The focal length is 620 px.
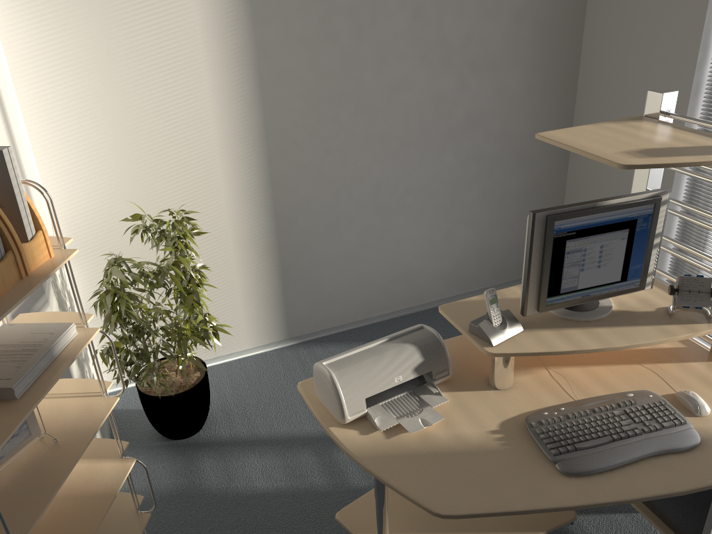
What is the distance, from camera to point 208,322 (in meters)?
2.87

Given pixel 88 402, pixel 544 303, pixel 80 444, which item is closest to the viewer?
pixel 80 444

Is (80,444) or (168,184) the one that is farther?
(168,184)

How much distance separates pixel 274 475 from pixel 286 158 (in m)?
1.56

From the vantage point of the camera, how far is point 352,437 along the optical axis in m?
1.88

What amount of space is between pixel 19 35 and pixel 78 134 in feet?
1.48

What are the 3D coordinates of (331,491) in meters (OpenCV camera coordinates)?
(-0.11, 0.96, 2.64)

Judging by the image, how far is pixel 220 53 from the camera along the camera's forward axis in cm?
287

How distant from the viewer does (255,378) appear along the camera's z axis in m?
3.38

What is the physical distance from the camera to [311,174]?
3290 millimetres

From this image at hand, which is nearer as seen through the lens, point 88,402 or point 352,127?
point 88,402

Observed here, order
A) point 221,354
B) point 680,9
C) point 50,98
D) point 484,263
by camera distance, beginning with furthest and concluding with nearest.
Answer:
1. point 484,263
2. point 221,354
3. point 680,9
4. point 50,98

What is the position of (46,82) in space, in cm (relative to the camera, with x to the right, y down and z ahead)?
(-133, -79, 265)

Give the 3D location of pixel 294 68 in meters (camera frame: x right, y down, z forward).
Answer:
(-0.30, -0.98, 3.03)

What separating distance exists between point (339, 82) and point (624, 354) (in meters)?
1.89

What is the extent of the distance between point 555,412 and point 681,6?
222 cm

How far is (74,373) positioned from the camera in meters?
2.48

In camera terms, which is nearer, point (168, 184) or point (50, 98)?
point (50, 98)

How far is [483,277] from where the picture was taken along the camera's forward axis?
4.06 metres

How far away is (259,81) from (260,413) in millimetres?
1643

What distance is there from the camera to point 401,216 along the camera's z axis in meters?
3.62

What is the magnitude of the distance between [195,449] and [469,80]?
241 centimetres

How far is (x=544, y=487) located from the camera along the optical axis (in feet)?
5.49
